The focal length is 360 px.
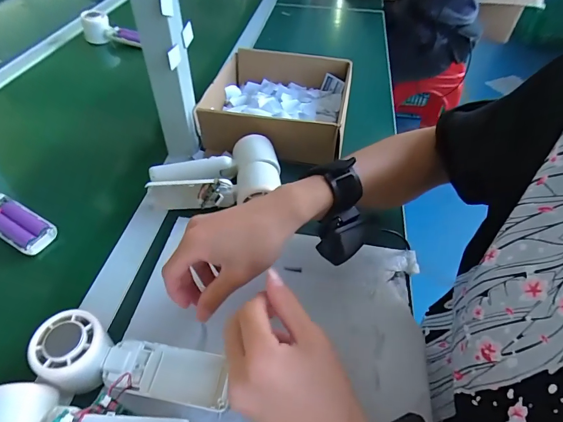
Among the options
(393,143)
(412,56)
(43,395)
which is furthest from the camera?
(412,56)

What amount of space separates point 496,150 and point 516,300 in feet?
0.382

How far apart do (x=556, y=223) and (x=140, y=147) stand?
45.36 inches

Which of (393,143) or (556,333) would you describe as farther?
(393,143)

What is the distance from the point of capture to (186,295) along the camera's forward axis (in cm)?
32.0

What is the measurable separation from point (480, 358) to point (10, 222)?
0.503 meters

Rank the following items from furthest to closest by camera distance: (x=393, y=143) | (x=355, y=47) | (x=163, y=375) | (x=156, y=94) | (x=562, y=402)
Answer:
(x=355, y=47) → (x=156, y=94) → (x=393, y=143) → (x=163, y=375) → (x=562, y=402)

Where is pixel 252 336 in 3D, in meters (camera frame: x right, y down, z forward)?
(-0.019, 0.082, 0.234)

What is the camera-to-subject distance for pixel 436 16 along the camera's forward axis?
1.187 m

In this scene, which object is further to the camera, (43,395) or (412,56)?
(412,56)

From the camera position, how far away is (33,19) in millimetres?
1183

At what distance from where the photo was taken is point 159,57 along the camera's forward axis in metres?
0.418

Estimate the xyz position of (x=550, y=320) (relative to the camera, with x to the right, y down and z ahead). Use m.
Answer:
(0.176, 0.072, 0.245)

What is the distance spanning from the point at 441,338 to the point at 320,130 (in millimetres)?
282

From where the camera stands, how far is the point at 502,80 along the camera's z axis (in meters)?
2.392

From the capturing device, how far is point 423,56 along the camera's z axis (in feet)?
4.185

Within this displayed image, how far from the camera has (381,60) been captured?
1027 mm

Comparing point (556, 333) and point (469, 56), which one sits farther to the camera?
point (469, 56)

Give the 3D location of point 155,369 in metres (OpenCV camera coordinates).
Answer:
(-0.111, 0.139, 0.307)

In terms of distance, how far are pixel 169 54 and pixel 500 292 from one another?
40.4 centimetres

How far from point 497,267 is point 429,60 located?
3.986 feet

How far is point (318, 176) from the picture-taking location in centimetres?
33.2

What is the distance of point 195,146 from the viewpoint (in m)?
0.533
